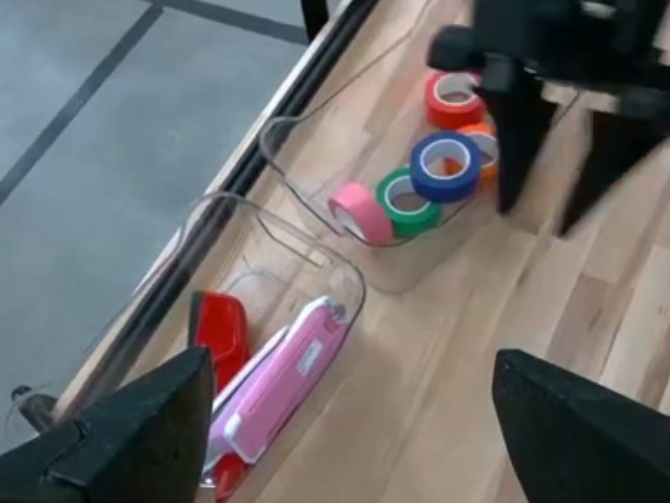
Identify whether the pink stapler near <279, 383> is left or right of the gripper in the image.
left

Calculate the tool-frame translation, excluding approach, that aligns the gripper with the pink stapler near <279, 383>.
29 millimetres left and 142 millimetres down

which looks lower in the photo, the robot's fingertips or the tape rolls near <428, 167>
the robot's fingertips

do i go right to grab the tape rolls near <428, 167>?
yep

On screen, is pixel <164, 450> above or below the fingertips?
below

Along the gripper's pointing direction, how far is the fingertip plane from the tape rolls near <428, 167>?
approx. 409 millimetres

